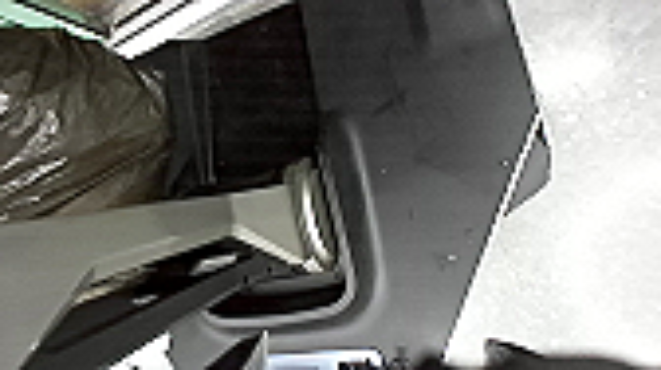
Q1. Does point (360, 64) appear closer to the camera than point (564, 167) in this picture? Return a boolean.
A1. true

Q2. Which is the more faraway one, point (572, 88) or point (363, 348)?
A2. Point (572, 88) is further.

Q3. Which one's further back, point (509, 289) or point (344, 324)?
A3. Point (509, 289) is farther.

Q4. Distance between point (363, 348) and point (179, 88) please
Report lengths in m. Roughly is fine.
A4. Somewhere around 0.43 metres.

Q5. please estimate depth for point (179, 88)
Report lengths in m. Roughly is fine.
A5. 0.51 metres, roughly.

